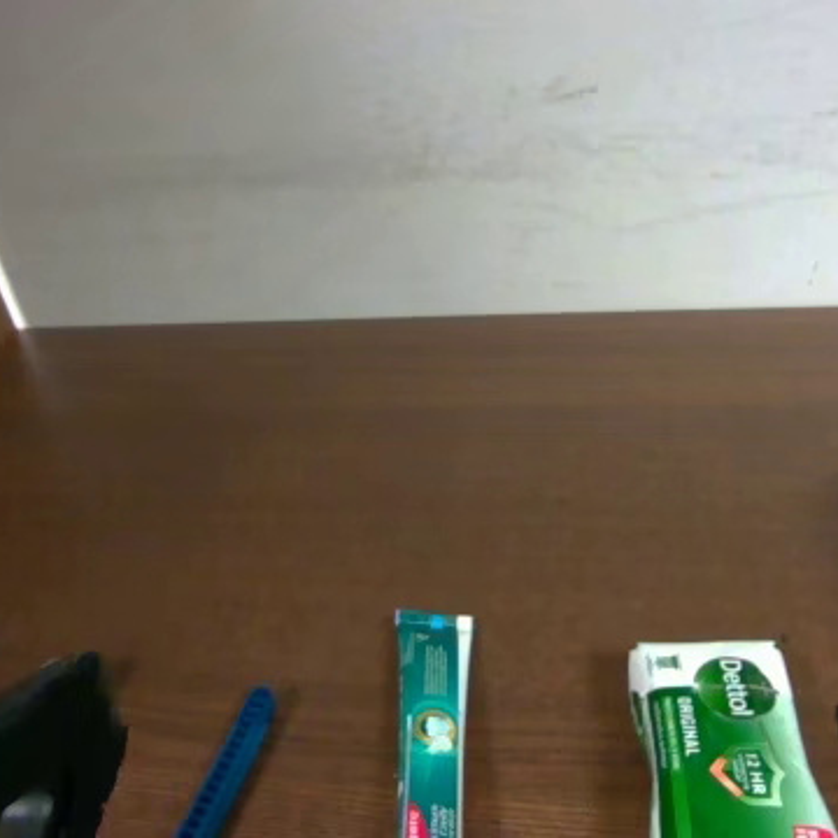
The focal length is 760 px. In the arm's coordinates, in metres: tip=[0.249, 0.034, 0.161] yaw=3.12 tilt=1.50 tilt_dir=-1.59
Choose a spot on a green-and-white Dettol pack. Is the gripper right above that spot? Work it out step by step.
Green-and-white Dettol pack: at (711, 687)
Spot straight below the gripper: below the image
Offset right in the image: about 0.068 m
Offset up in the image: about 0.114 m
Image right, in the arm's axes = (cos(yaw), sin(yaw)) = (cos(3.12), sin(3.12)) = (-1.000, 0.022)
Image up, in the arm's axes = (-sin(yaw), cos(yaw)) = (-0.022, -1.000)
Move = offset right * image right + offset up * image up = 0.068 * (-1.000, 0.022) + 0.114 * (-0.022, -1.000) = (-0.071, -0.113) m
Target = tip + move = (0.249, 0.034) + (-0.071, -0.113) = (0.178, -0.079) m
Length of the move = sqrt((-0.071)^2 + (-0.113)^2) = 0.133 m
Lined up (within 0.02 m)? 0.133 >= 0.02, so no
